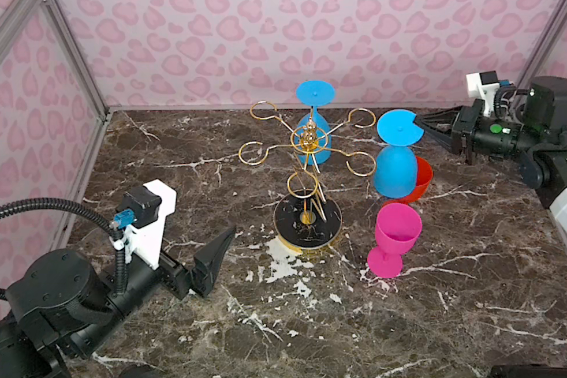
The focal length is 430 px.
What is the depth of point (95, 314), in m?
0.41
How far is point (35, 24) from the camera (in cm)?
97.3
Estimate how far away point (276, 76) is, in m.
1.18
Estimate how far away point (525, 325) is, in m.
0.85
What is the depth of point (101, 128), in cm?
122.8
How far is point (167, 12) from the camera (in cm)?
103.6
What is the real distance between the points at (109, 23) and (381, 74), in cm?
71.4
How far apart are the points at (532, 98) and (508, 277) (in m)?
0.49
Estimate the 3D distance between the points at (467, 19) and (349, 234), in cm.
59.8
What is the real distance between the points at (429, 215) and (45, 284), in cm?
83.7
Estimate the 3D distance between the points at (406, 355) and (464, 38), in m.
0.76
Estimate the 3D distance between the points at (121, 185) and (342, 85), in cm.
64.2
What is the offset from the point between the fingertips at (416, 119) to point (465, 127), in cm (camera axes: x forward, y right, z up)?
-9.2, 4.4, -1.6
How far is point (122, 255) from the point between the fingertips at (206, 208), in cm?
15.0
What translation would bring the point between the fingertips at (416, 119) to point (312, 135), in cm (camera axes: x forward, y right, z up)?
3.9, -17.0, -2.6
